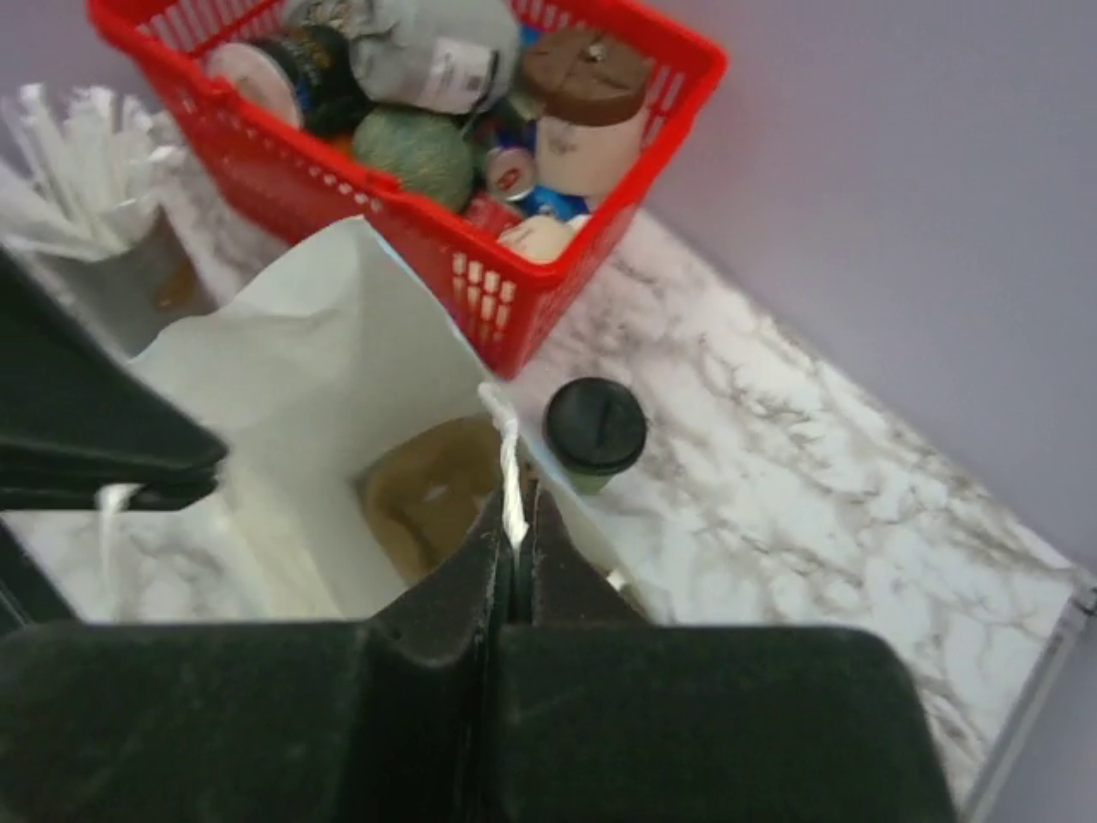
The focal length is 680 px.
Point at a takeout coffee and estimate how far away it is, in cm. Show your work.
Pixel: (595, 431)
Opposite edges: (567, 384), (624, 470)
Apparent size = √((624 - 567)² + (470 - 384)²) = 103 px
Physical size ≈ 8.8 cm
Distance from the camera = focal length · physical size / apparent size = 680 · 8.8 / 103 = 58.1 cm
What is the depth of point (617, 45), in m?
0.603
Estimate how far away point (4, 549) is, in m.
0.574
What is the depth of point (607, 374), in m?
0.723
